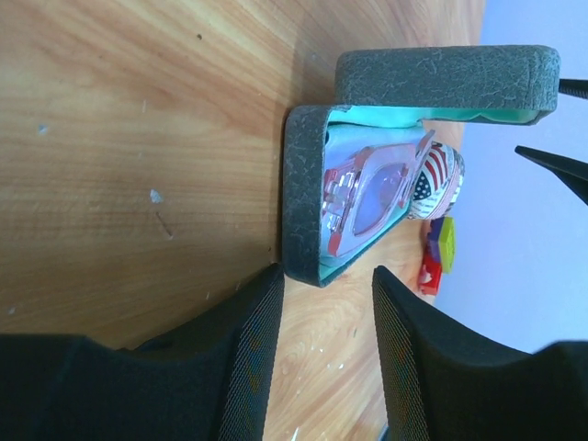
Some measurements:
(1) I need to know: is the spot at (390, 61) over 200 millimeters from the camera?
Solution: No
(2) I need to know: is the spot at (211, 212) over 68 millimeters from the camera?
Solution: Yes
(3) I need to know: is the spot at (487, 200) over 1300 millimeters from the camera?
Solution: No
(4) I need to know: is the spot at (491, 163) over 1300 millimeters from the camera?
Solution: No
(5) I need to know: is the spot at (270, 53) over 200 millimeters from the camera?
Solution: No
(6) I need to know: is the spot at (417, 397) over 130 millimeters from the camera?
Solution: No
